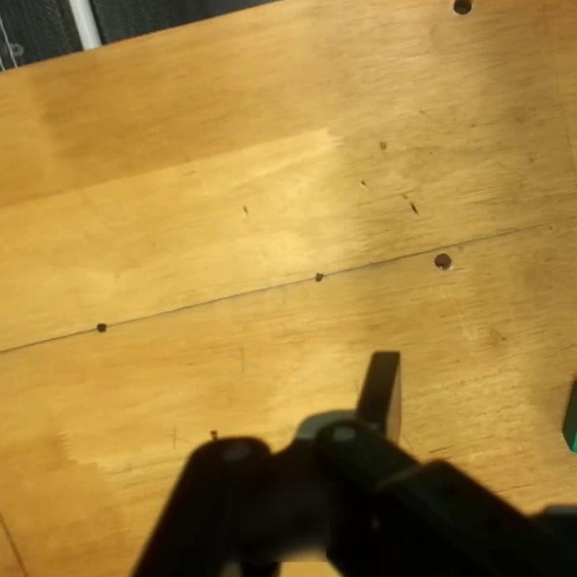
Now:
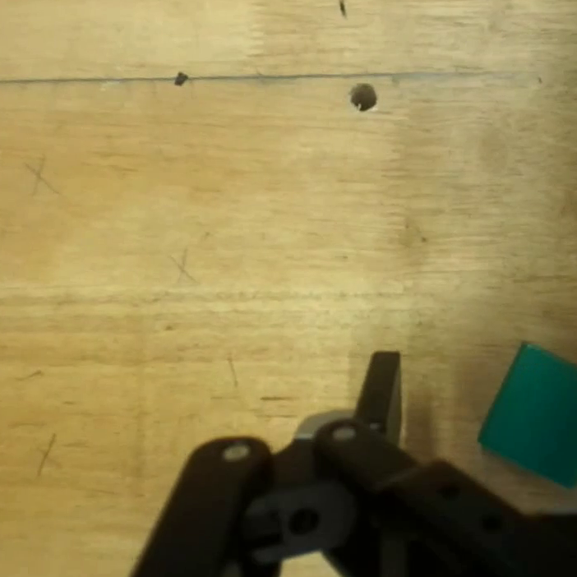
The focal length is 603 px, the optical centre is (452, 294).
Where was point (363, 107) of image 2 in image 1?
[444, 268]
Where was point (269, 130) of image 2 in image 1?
[387, 296]
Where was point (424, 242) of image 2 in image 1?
[504, 340]
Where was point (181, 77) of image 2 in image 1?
[319, 276]
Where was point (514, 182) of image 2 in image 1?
[549, 292]
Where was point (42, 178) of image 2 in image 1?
[245, 360]
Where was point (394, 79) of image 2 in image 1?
[460, 246]
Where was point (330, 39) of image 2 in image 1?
[412, 230]
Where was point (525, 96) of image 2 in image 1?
[544, 239]
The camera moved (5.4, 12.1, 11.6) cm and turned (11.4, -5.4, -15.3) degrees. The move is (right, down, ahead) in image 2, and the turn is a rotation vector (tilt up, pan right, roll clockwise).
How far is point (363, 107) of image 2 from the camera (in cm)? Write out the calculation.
Same point in image 1: (444, 268)
Lens distortion: small
Without the rotation = (444, 268) rotated by (-11.4, 5.4, 15.3) degrees = (492, 394)
Disparity in y = 394 - 107 = 287 px
Pixels from centre = 394 - 294 = 100 px
Depth = (focal length * move down - pixels from centre * move ahead) / disparity = (603 * 12.1 - 100 * 11.6) / 287 = (7296.3 - 1160) / 287 = 6136.3 / 287 = 21.4 cm
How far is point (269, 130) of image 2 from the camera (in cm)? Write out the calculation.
Same point in image 1: (387, 296)
Lens distortion: small
Without the rotation = (387, 296) rotated by (-11.4, 5.4, 15.3) degrees = (429, 406)
Disparity in y = 406 - 130 = 276 px
Pixels from centre = 406 - 294 = 112 px
Depth = (focal length * move down - pixels from centre * move ahead) / disparity = (603 * 12.1 - 112 * 11.6) / 276 = (7296.3 - 1299.2) / 276 = 5997.1 / 276 = 21.7 cm
